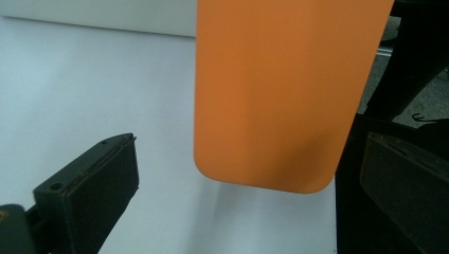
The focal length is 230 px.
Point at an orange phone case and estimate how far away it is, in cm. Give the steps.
Location: (286, 50)
Edges: (196, 92), (360, 96)
Size in the image = sqrt((360 - 196)^2 + (96 - 92)^2) = 164 px
Physical size: about 6.5 cm
Depth = focal length * physical size / size in the image = 230 * 6.5 / 164 = 9.1 cm
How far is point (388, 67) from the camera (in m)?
0.380
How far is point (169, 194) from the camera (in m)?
0.173
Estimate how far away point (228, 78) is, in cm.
9.3
